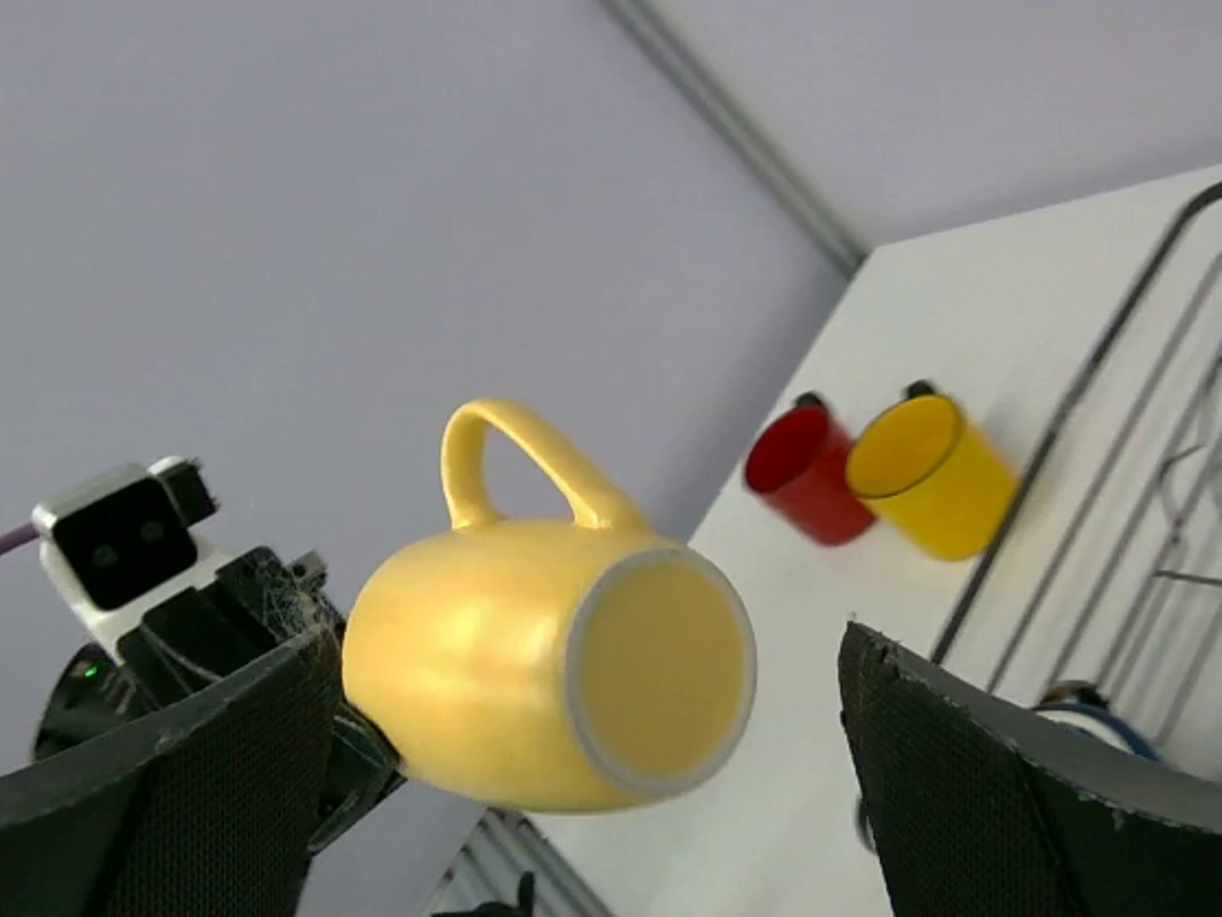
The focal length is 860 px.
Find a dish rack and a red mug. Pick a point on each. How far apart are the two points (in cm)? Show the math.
Dish rack: pixel (1159, 597), depth ~ 46.6 cm
Red mug: pixel (823, 510), depth ~ 66.7 cm
Offset in the image plane ~ 14.2 cm
Depth offset = 66.7 - 46.6 = 20.1 cm
Straight-line distance = sqrt(offset in the image plane**2 + depth offset**2) = sqrt(14.2**2 + 20.1**2) = 24.6 cm
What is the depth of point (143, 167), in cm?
67.8
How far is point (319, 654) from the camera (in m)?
0.138
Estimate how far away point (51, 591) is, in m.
0.687
